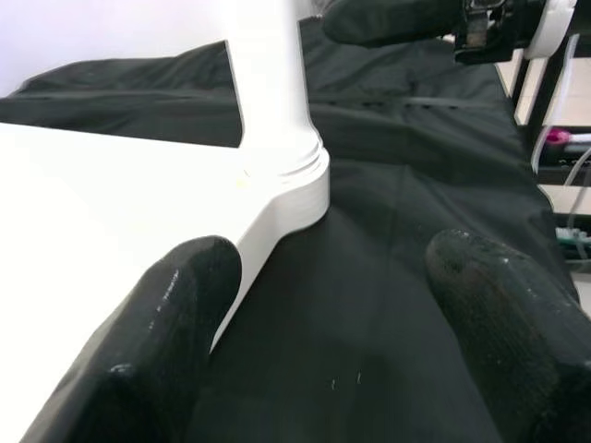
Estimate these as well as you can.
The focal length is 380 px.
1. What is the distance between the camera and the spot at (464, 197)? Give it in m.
Somewhere near 0.260 metres.
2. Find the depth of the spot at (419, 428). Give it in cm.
Roughly 15.2 centimetres from the viewpoint.
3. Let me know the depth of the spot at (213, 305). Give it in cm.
8.3 centimetres or so.
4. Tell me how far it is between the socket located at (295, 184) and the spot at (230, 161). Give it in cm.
It comes to 5.9 centimetres.
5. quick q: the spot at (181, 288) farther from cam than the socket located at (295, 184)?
no
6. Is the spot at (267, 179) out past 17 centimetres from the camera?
yes
